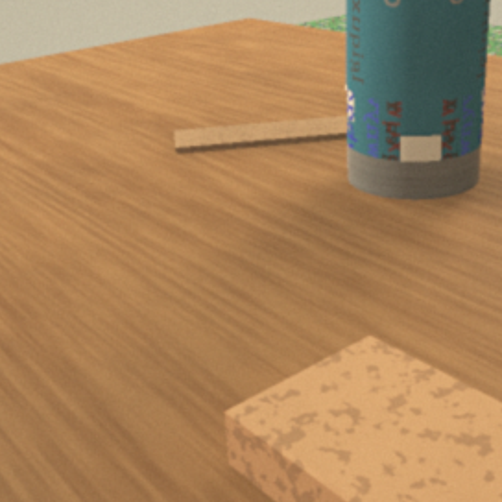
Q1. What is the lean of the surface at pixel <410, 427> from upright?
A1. 90°

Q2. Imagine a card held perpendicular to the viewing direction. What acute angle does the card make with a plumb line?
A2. 25°

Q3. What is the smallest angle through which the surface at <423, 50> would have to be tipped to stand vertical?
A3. 0°

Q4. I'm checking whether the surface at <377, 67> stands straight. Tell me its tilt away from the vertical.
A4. 0°

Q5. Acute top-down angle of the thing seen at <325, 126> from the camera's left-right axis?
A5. 6°

